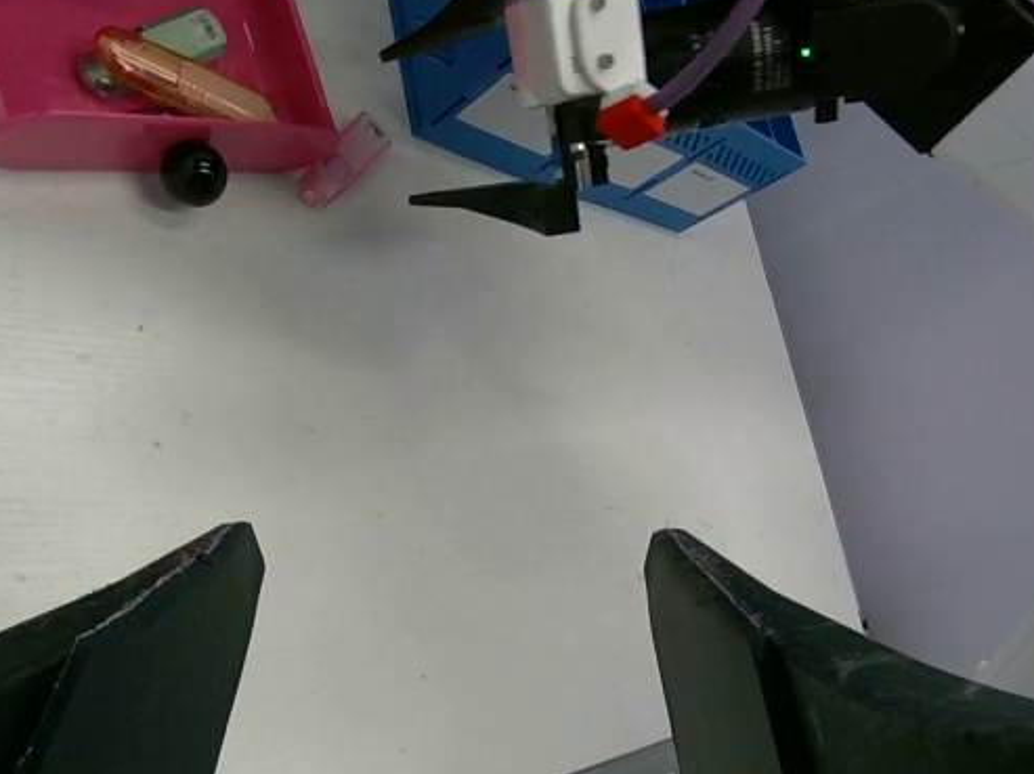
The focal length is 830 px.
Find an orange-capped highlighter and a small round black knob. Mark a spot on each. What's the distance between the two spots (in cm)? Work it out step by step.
Orange-capped highlighter: at (147, 66), depth: about 37.5 cm
Small round black knob: at (194, 170), depth: about 37.8 cm
Difference in the image plane: about 5.2 cm
Depth difference = 37.8 - 37.5 = 0.3 cm
Straight-line distance = sqrt(difference in the image plane^2 + depth difference^2) = sqrt(5.2^2 + 0.3^2) = 5.2 cm
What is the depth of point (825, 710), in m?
0.07
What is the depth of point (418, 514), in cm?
45.4
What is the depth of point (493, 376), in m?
0.53
